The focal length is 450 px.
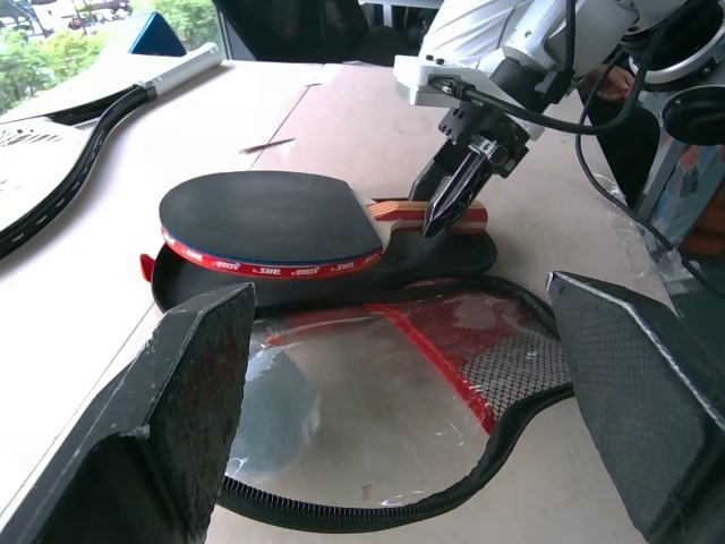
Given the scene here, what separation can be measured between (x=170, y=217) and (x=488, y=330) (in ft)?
0.740

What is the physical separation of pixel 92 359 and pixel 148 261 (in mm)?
96

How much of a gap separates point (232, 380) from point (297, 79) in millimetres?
669

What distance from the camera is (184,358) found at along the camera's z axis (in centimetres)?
6.5

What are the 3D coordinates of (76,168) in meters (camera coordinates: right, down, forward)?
(-0.300, -0.115, 0.463)

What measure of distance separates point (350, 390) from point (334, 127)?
368mm

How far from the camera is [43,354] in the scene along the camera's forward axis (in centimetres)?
30.3

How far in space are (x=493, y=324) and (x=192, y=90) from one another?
0.575 metres

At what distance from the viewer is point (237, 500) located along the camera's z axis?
0.143 meters

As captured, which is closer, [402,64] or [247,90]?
[402,64]

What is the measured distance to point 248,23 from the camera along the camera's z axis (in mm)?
837

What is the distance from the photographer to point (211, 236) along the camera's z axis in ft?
0.904

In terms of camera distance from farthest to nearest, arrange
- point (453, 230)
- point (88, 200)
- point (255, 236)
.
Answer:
point (88, 200) > point (453, 230) > point (255, 236)

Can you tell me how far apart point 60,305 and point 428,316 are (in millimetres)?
278

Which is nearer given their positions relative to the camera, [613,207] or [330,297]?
[330,297]

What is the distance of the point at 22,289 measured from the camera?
1.142 feet

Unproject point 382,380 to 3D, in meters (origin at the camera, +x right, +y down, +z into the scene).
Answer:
(0.013, 0.066, 0.287)

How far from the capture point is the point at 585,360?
85 mm

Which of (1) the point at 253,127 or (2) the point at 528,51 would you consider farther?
(1) the point at 253,127

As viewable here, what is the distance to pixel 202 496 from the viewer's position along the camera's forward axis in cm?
7.0

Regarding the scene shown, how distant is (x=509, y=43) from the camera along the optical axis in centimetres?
29.1

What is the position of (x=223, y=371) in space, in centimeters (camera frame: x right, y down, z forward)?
(-2.5, 1.7, 7.9)

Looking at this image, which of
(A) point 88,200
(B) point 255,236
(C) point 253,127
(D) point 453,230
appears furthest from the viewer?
(C) point 253,127
